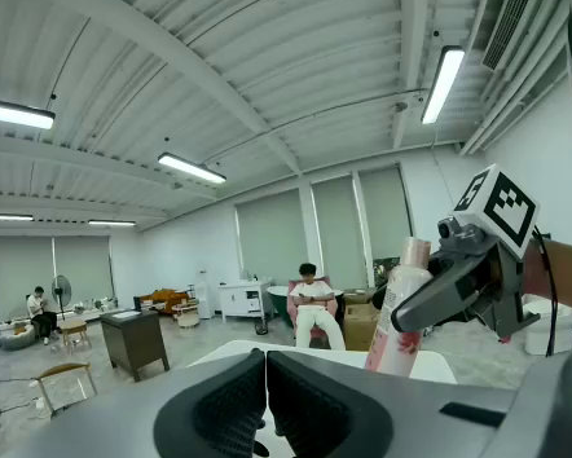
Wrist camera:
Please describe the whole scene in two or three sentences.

A large indoor space with white walls, a ribbed ceiling and covered windows is seen from a camera positioned above dark gripper fingers. On the right, another gripper bearing a black and white marker cube holds a pink and white cylindrical container near a white table. Farther back, one person sits in a pink chair and another sits at the far left near a standing fan, with assorted furniture placed around the room.

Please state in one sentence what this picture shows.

The picture shows a wide-angle view of a spacious white room in which a gripper holds a pink and white cylindrical container while two people sit in the background.

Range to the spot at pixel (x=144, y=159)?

The camera is 7.8 feet from the spot at pixel (x=144, y=159).

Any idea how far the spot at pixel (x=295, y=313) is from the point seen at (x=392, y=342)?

Estimated: 7.4 feet.

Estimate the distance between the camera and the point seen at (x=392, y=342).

0.5 feet from the camera.

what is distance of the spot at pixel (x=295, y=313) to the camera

7.2 feet, roughly.

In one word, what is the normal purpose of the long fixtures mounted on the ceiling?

Lighting

